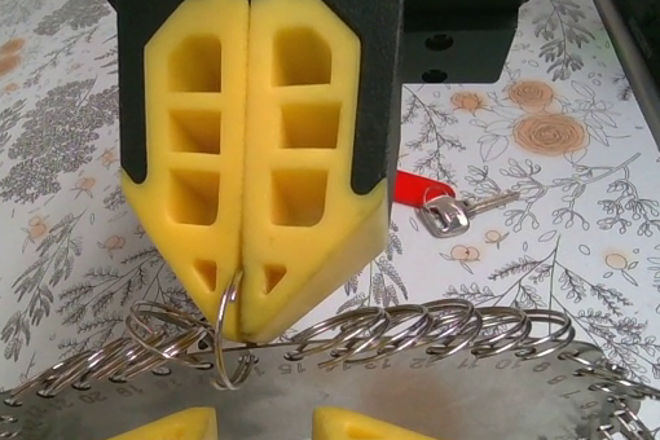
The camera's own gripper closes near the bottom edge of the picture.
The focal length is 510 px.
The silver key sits 21 centimeters from the gripper's fingertips.
